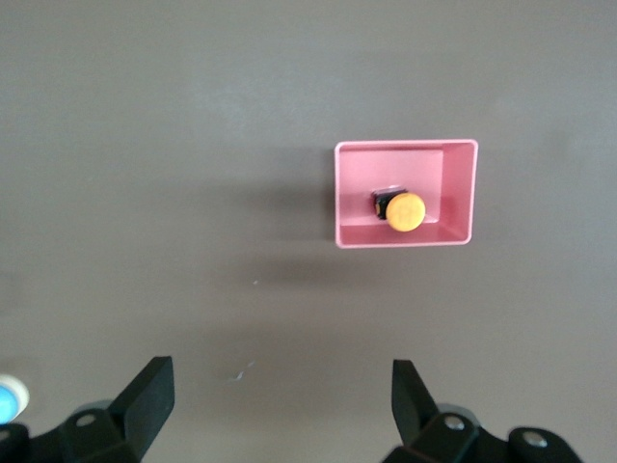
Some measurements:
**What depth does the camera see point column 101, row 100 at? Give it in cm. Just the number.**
41.4

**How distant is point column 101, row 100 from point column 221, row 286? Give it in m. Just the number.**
0.254

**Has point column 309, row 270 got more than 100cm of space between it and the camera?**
no

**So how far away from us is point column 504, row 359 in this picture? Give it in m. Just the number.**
0.511

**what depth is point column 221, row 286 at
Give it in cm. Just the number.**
47.0

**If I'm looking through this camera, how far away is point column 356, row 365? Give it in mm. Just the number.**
504

